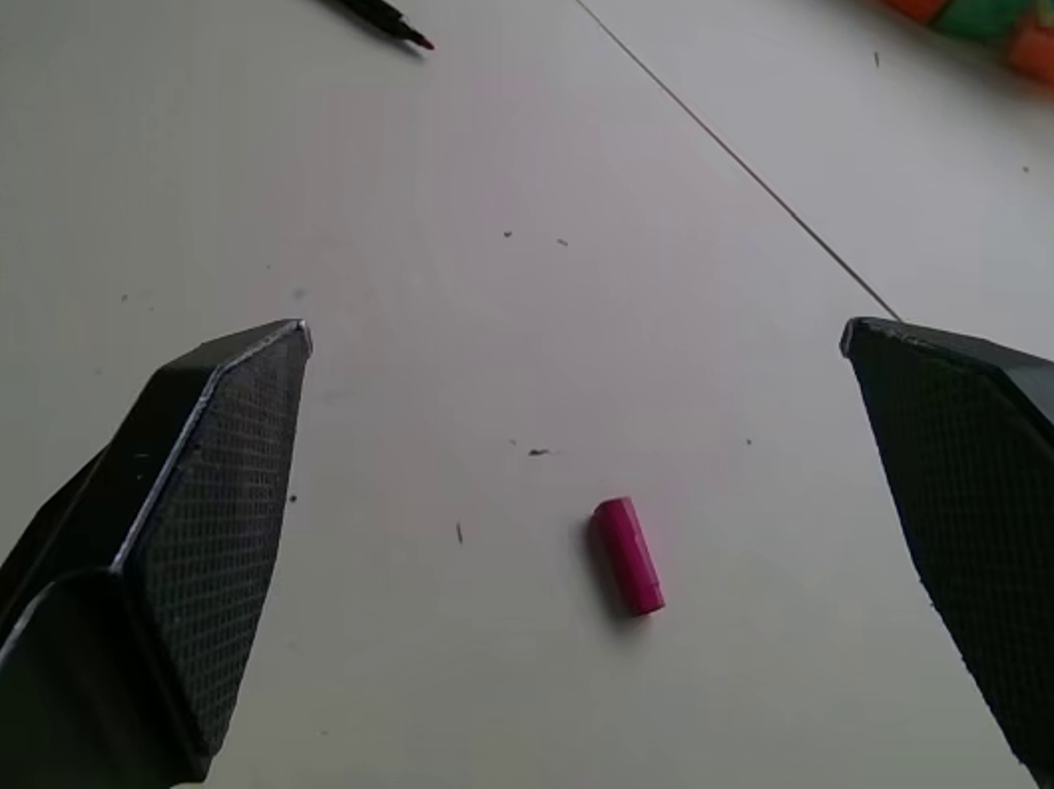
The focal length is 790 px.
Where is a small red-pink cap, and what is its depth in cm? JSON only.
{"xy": [616, 515], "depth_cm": 21.6}
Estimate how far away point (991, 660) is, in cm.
7.3
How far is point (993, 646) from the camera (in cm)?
7.2
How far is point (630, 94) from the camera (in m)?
0.36
